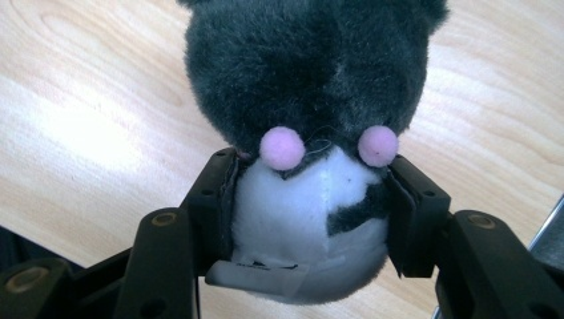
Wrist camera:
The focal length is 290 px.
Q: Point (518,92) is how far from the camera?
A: Looks like 206 millimeters.
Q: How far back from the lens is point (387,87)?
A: That's 74 millimeters.
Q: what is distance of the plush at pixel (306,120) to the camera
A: It's about 74 millimeters away.
